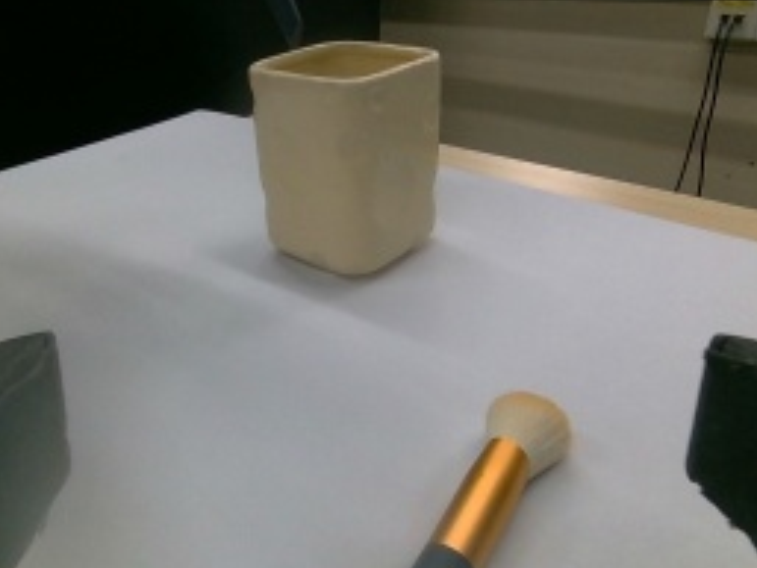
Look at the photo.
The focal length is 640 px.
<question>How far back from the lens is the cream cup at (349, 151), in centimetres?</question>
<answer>30.9 centimetres</answer>
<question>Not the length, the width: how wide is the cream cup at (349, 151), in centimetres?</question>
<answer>9.6 centimetres</answer>
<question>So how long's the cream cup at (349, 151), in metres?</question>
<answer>0.137 metres</answer>
